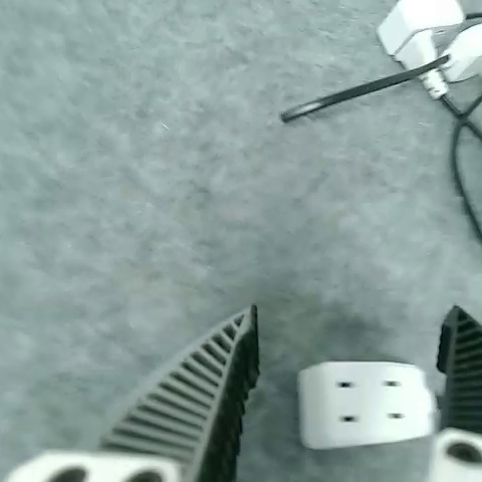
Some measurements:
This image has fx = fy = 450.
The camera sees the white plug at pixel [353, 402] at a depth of 6.7 inches.
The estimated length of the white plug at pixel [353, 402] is 2.2 inches.
